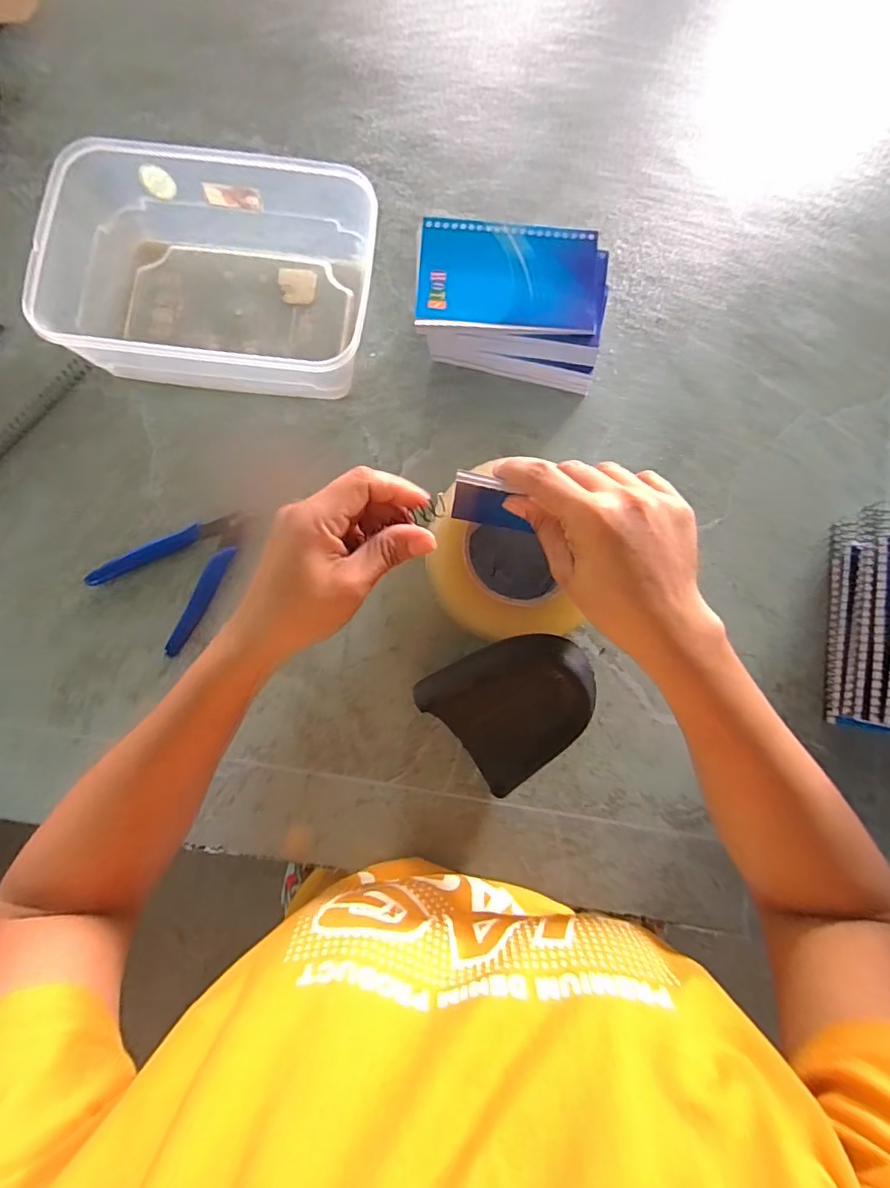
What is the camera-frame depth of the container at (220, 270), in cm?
39.9
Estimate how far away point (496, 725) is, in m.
0.342
